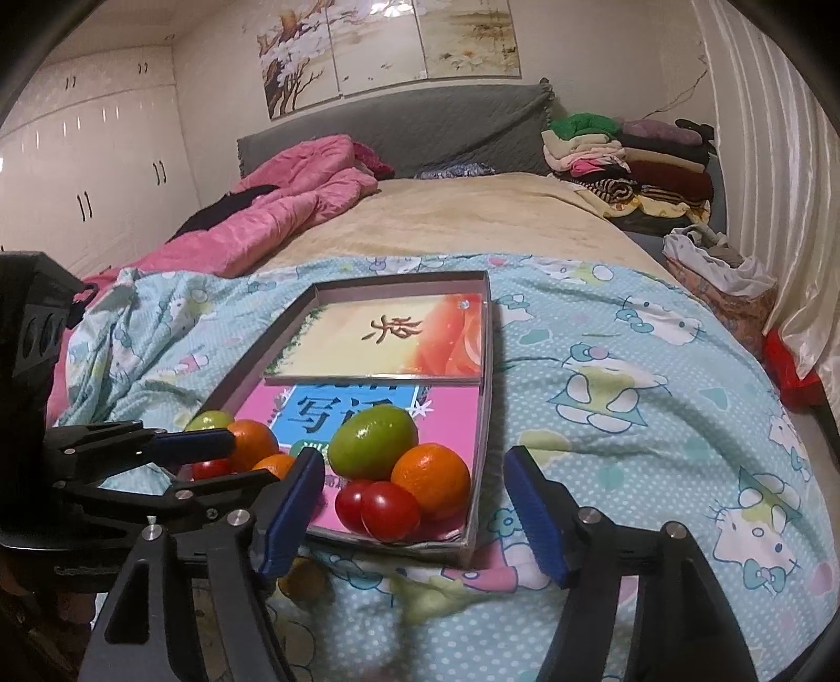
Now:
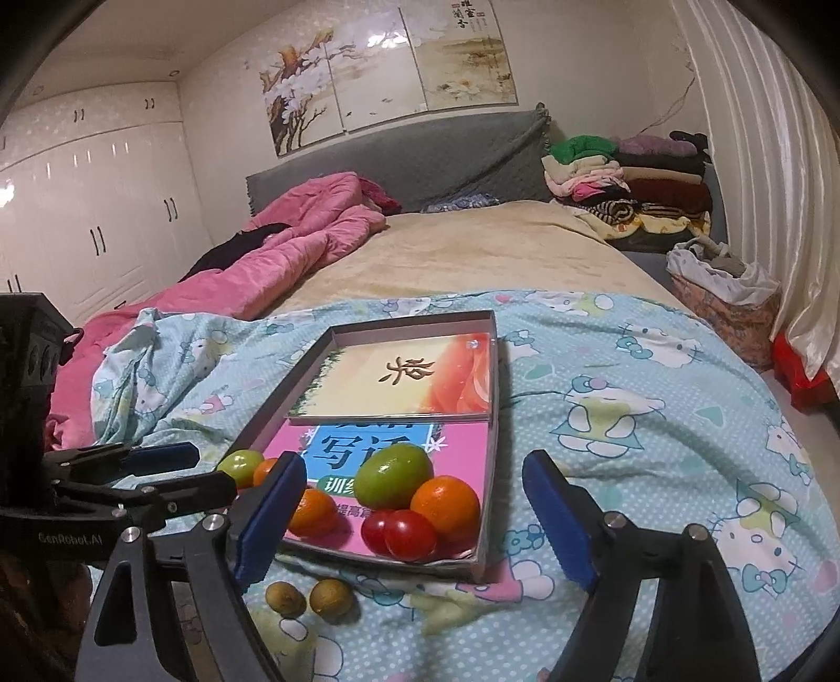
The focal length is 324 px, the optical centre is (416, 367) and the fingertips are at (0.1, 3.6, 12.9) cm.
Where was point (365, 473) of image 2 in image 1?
[341, 438]
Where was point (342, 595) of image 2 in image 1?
[313, 576]
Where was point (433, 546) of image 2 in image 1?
[416, 525]
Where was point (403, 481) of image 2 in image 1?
[384, 448]
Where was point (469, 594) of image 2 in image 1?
[457, 581]
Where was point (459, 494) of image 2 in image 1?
[447, 465]
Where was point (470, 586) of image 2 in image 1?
[458, 572]
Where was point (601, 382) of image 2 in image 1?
[602, 351]
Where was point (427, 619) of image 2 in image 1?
[408, 607]
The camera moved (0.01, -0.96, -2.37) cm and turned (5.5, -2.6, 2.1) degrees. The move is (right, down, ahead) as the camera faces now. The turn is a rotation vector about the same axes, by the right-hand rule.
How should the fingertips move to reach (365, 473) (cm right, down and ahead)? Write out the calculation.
Same point in image 1: (341, 438)
Lens distortion: small
Without the rotation = (341, 438) rotated by (-5.5, 2.6, -2.1) degrees = (358, 473)
Shift in x = 358 − 365 = -7 px, too small to triangulate
Depth by eye ≈ 19.6 cm
Right of the camera ≈ -3.3 cm
Down from the camera ≈ 6.7 cm
Offset = (right, down, depth) − fingertips = (-3.3, 6.7, 19.6) − (0.1, 3.6, 12.9) = (-3.4, 3.1, 6.7) cm
Between the fingers? no
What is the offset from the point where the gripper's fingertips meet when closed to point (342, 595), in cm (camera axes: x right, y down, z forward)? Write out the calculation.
Same point in image 1: (313, 576)
Lens distortion: too large to triangulate
Depth by eye ≈ 15.3 cm
Right of the camera ≈ -4.4 cm
Down from the camera ≈ 13.5 cm
Offset = (right, down, depth) − fingertips = (-4.4, 13.5, 15.3) − (0.1, 3.6, 12.9) = (-4.5, 9.9, 2.4) cm
Between the fingers? no
